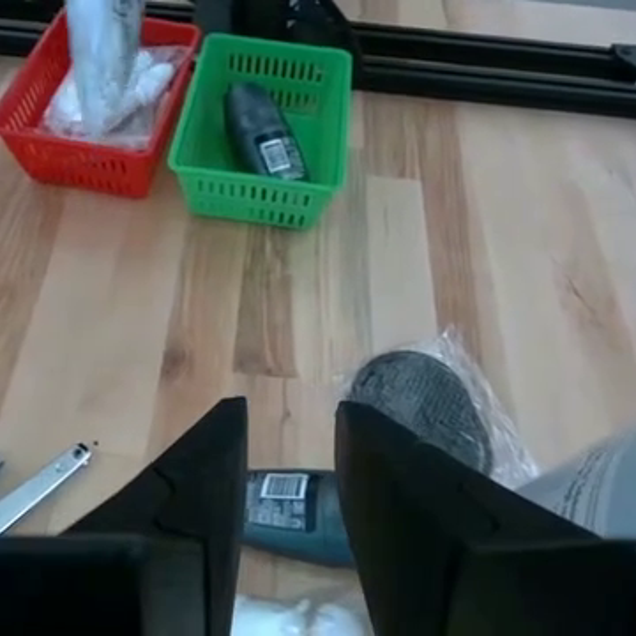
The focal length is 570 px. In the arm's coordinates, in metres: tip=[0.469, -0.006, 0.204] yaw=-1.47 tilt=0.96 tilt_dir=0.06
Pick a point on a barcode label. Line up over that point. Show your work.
Barcode label: pixel (285, 486)
Spot straight below the gripper: (234, 597)
Gap right in the image ≈ 0.024 m
Gap up in the image ≈ 0.046 m
Image right, in the arm's axes = (cos(yaw), sin(yaw)) = (cos(-1.47), sin(-1.47)) = (0.101, -0.995)
Image up, in the arm's axes = (-sin(yaw), cos(yaw)) = (0.995, 0.101)
Move = gap right × image right + gap up × image up = 0.024 × (0.101, -0.995) + 0.046 × (0.995, 0.101) = (0.048, -0.019) m
Target = tip + move = (0.469, -0.006) + (0.048, -0.019) = (0.517, -0.025) m
Length of the move = √(0.048² + (-0.019)²) = 0.052 m
Already lined up (within 0.02 m)? 0.052 ≥ 0.02, so no
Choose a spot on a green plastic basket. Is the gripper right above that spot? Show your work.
Green plastic basket: pixel (301, 73)
Spot straight below the gripper: (234, 597)
Gap right in the image ≈ 0.046 m
Gap up in the image ≈ 0.365 m
Image right, in the arm's axes = (cos(yaw), sin(yaw)) = (cos(-1.47), sin(-1.47)) = (0.101, -0.995)
Image up, in the arm's axes = (-sin(yaw), cos(yaw)) = (0.995, 0.101)
Move = gap right × image right + gap up × image up = 0.046 × (0.101, -0.995) + 0.365 × (0.995, 0.101) = (0.368, -0.009) m
Target = tip + move = (0.469, -0.006) + (0.368, -0.009) = (0.837, -0.015) m
Length of the move = √(0.368² + (-0.009)²) = 0.368 m
Lined up (within 0.02 m)? 0.368 ≥ 0.02, so no
